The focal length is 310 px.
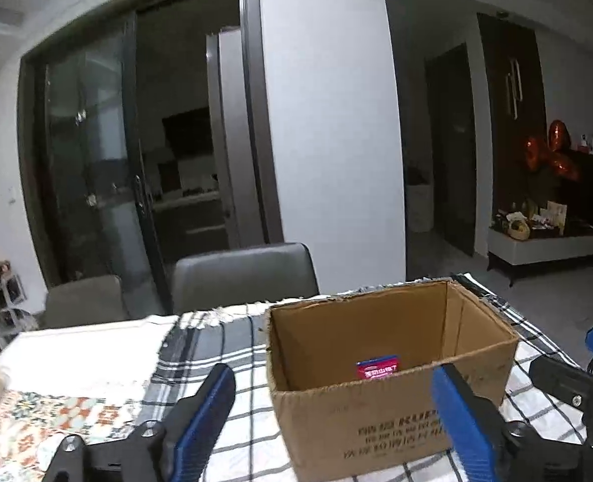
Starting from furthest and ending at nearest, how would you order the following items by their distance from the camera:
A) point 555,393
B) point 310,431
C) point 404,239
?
1. point 404,239
2. point 310,431
3. point 555,393

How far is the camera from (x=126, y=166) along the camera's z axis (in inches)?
56.28

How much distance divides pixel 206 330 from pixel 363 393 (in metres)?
0.472

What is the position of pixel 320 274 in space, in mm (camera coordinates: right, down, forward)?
(117, 166, 1509)

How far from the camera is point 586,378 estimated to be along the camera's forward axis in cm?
7.9

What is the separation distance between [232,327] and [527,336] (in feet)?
1.896

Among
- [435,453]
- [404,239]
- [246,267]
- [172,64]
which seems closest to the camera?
[435,453]

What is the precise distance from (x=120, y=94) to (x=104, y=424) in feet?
5.193

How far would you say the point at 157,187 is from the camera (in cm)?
352.7

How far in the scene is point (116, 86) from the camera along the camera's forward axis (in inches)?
51.21

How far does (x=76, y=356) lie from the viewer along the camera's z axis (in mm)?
560

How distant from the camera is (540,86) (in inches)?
71.54

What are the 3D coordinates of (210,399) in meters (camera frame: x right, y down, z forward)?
(-0.032, 0.054, 0.095)

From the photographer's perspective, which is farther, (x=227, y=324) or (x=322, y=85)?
(x=322, y=85)

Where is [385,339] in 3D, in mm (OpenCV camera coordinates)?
(112, 124, 364)

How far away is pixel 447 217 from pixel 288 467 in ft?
10.848

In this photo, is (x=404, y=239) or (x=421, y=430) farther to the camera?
(x=404, y=239)

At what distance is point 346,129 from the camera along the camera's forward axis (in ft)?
4.325

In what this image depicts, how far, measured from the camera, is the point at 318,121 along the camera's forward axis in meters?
1.308

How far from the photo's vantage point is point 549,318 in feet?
4.771

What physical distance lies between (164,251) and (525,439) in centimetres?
374.5

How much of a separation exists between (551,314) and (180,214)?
363.7cm
